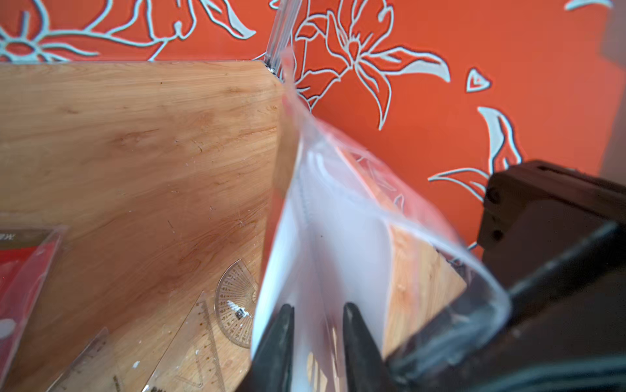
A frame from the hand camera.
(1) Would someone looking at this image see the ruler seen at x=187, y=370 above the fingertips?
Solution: No
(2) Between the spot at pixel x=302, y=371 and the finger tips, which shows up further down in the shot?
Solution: The spot at pixel x=302, y=371
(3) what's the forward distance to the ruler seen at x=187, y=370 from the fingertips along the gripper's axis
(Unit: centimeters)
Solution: 5.0 cm
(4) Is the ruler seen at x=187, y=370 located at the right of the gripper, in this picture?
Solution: No
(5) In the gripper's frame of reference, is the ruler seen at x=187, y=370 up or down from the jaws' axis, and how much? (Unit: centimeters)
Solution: 14.7 cm down
